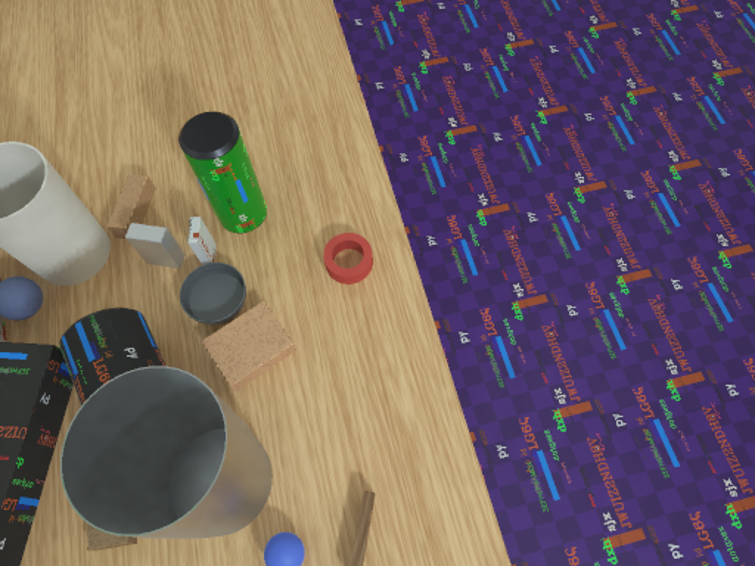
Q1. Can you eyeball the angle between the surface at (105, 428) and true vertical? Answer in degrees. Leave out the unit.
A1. 1

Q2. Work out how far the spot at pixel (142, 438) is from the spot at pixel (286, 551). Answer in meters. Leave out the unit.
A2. 0.14

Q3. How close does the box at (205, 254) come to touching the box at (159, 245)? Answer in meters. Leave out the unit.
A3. 0.02

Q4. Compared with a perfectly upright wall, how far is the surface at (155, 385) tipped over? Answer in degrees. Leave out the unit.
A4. 0

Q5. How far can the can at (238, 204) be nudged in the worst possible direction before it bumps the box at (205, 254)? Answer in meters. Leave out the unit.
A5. 0.02

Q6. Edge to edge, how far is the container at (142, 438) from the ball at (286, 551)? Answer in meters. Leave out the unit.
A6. 0.02

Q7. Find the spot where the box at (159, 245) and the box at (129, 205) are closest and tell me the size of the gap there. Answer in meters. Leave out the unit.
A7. 0.02

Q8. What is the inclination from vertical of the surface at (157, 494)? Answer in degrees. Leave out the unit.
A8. 3

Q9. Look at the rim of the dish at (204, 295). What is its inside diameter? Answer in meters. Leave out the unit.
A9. 0.06

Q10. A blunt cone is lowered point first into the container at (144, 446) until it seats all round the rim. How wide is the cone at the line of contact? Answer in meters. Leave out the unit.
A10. 0.10

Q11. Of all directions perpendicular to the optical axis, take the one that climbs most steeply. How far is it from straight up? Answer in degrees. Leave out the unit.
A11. 65

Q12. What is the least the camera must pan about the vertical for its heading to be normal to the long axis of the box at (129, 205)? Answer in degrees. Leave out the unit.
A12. 80

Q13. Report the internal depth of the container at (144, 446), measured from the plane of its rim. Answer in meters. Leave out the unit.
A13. 0.17

